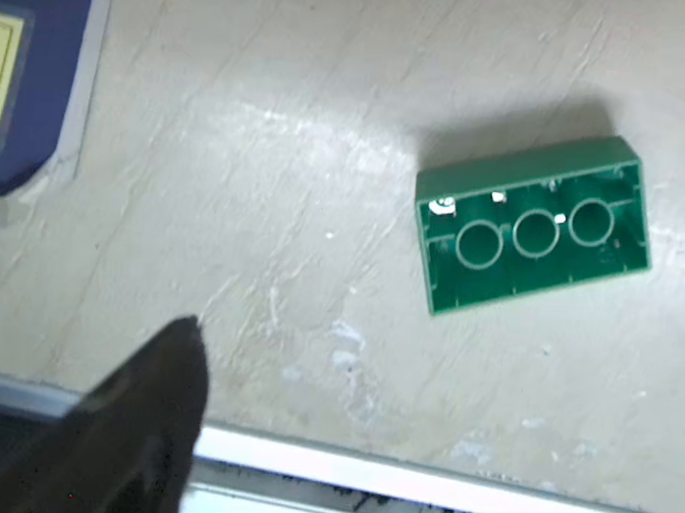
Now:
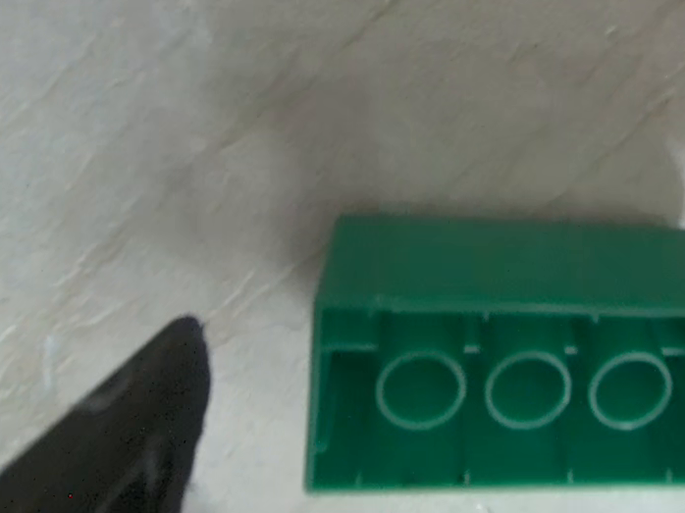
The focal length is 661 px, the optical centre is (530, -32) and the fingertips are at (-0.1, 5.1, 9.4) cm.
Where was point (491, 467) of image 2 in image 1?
[526, 281]
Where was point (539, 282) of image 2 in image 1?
[527, 171]
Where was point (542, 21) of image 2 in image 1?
[503, 40]
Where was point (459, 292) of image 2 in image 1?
[485, 184]
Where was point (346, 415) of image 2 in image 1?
[443, 267]
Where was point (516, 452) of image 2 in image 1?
[538, 271]
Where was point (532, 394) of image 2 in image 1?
[539, 235]
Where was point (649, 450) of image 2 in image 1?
[611, 255]
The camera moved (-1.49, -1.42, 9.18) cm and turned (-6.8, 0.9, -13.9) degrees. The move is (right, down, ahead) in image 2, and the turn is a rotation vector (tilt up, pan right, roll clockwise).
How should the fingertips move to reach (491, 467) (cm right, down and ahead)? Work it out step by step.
Match in image 1: (526, 281)
Lens distortion: small
Without the rotation = (526, 281) rotated by (6.8, -0.9, 13.9) degrees = (454, 180)
Disparity in y = 180 - 467 = -287 px
Pixels from centre = 180 - (-32) = 212 px
Depth = (focal length * move down - pixels from centre * move ahead) / disparity = (661 * (-1.42) - 212 * 9.18) / (-287) = (-938.62 - 1946.16) / (-287) = -2884.78 / (-287) = 10.1 cm
Right of the camera ≈ -0.6 cm
Down from the camera ≈ 7.2 cm
From the fingertips = (right, down, depth) - fingertips = (-0.6, 7.2, 10.1) - (-0.1, 5.1, 9.4) = (-0.5, 2.1, 0.7) cm
Between the fingers? no
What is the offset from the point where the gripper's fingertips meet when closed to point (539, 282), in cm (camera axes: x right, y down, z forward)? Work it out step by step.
Match in image 1: (527, 171)
Lens distortion: small
Without the rotation = (527, 171) rotated by (6.8, -0.9, 13.9) degrees = (479, 81)
Disparity in y = 81 - 282 = -201 px
Pixels from centre = 81 - (-32) = 113 px
Depth = (focal length * move down - pixels from centre * move ahead) / disparity = (661 * (-1.42) - 113 * 9.18) / (-201) = (-938.62 - 1037.34) / (-201) = -1975.96 / (-201) = 9.8 cm
Right of the camera ≈ 0.1 cm
Down from the camera ≈ 4.4 cm
From the fingertips = (right, down, depth) - fingertips = (0.1, 4.4, 9.8) - (-0.1, 5.1, 9.4) = (0.2, -0.7, 0.4) cm
Between the fingers? maybe
